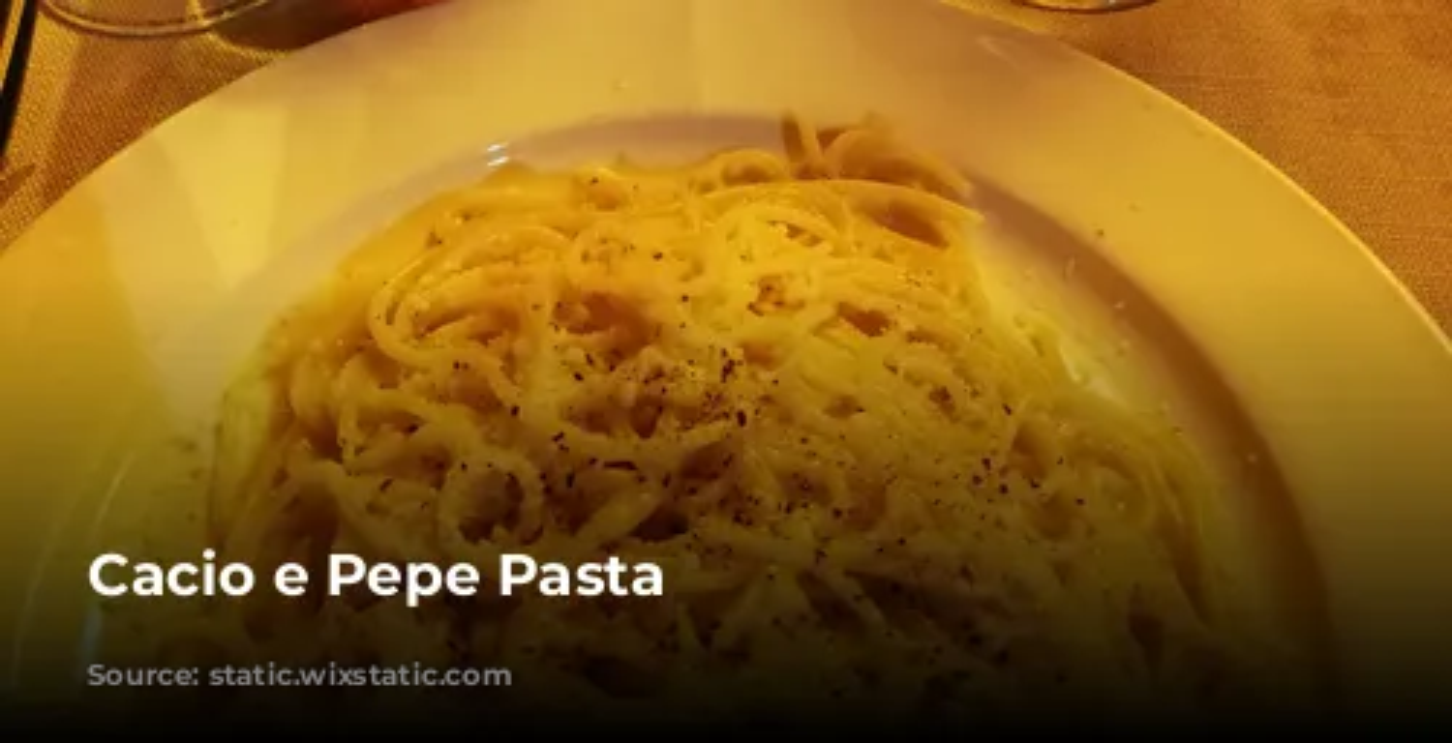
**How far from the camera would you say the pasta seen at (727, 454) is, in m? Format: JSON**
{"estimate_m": 0.407}

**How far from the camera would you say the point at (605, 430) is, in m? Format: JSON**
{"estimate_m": 0.414}

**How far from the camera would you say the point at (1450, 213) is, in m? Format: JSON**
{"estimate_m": 0.456}

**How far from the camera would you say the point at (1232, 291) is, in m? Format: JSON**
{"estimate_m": 0.422}

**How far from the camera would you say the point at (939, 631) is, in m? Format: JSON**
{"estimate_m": 0.388}

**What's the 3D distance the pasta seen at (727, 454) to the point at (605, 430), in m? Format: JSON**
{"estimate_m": 0.022}

